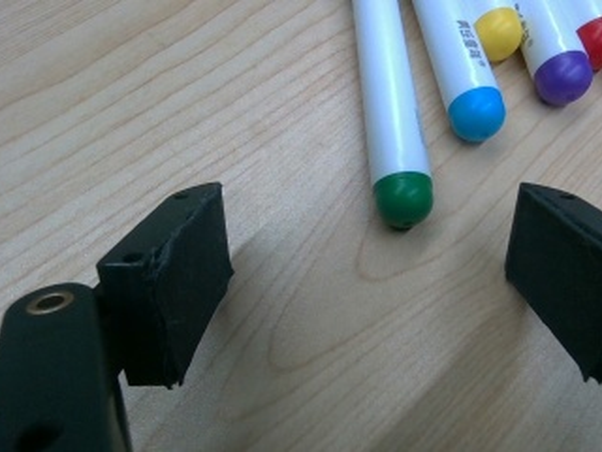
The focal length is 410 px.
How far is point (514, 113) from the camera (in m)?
0.124
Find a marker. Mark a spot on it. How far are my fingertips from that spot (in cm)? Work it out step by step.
Where the fingertips would meet: pixel (362, 208), depth ~ 10.8 cm
Marker: pixel (403, 198), depth ~ 9.7 cm
Ahead = object depth - fingertip depth = 9.7 - 10.8 = -1.1 cm
Right of the fingertips ~ 0.9 cm
Down from the fingertips ~ -0.2 cm
Straight-line distance = sqrt(ahead**2 + right**2 + down**2) = sqrt((-1.1)**2 + 0.9**2 + (-0.2)**2) = 1.4 cm
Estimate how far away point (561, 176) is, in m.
0.115
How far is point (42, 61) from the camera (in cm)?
13.2
